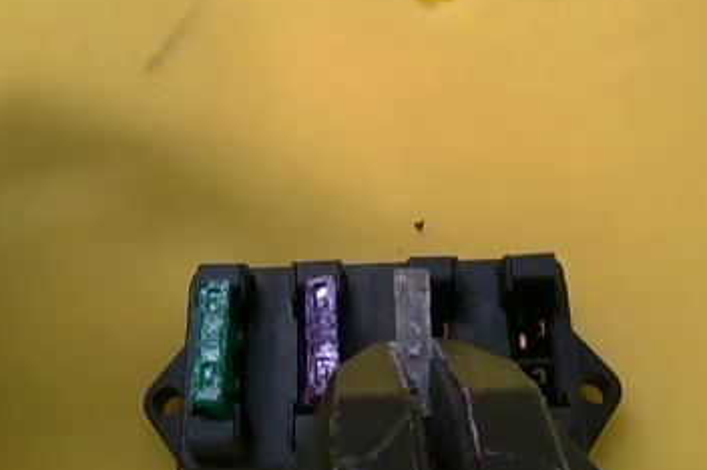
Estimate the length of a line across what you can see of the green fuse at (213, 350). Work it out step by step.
Actual span ≈ 2.1 cm
Edges: (210, 414), (217, 282)
Span in pixels = √((217 − 210)² + (414 − 282)²) = 132 px
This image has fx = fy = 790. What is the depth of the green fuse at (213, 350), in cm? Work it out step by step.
Distance = focal length × actual span ÷ span in pixels = 790 × 2.1 ÷ 132 = 12.6 cm
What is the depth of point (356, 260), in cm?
15.9
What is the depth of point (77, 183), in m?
0.170
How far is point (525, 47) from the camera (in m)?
0.176
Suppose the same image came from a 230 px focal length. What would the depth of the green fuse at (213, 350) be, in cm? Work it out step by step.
Distance = focal length × actual span ÷ span in pixels = 230 × 2.1 ÷ 132 = 3.7 cm
